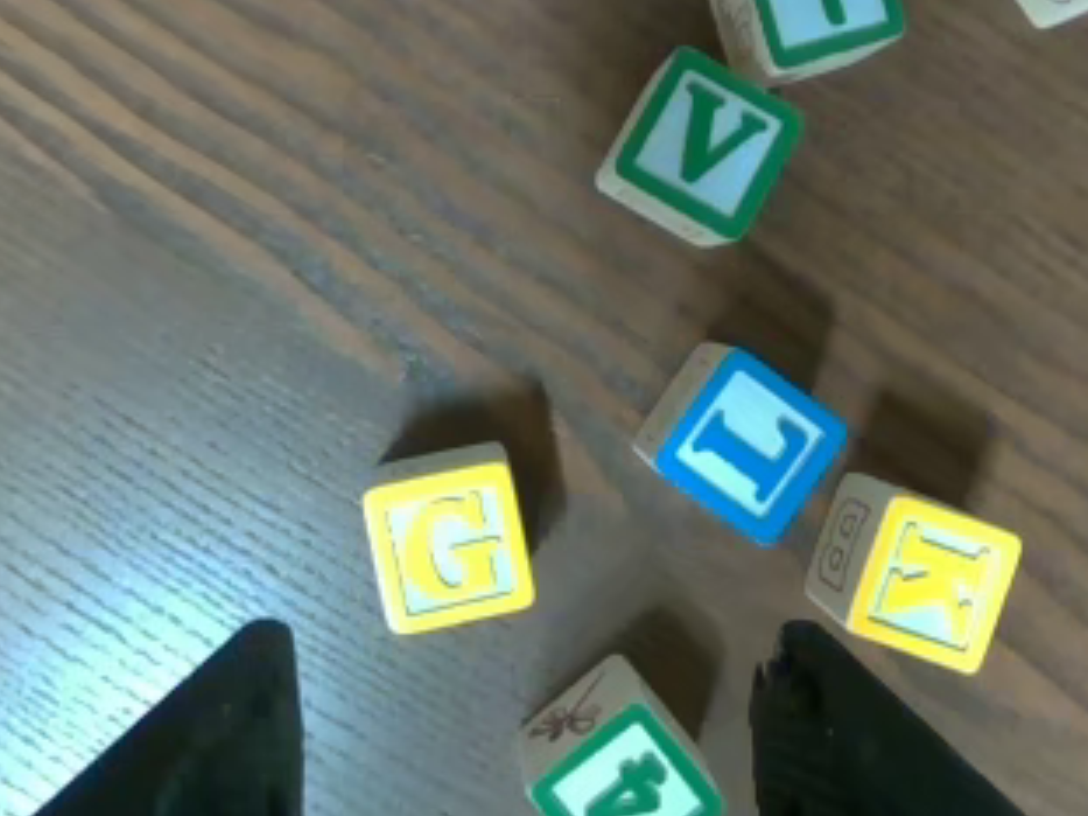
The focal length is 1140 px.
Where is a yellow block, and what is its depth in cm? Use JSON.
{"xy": [942, 562], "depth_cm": 23.2}
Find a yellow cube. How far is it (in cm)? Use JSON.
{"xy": [446, 527], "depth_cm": 22.7}
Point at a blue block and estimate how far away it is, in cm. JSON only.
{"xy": [757, 443], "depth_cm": 23.0}
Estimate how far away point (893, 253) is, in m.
0.263
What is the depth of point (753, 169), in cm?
23.0
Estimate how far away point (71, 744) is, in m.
0.252
